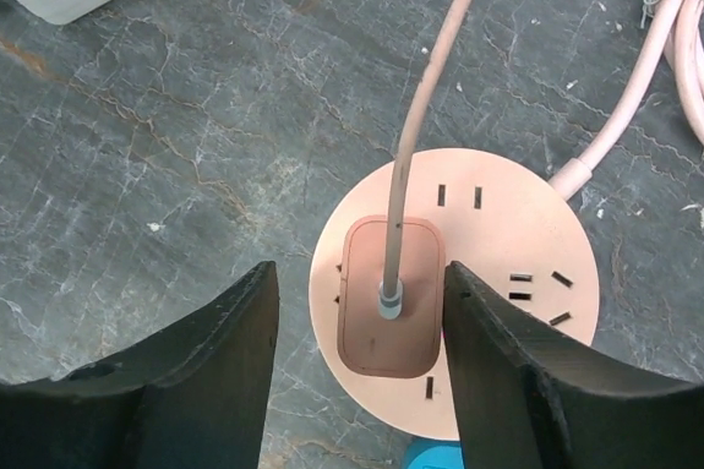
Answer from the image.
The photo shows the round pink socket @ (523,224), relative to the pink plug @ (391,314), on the right.
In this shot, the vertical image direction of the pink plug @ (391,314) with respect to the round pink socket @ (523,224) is down.
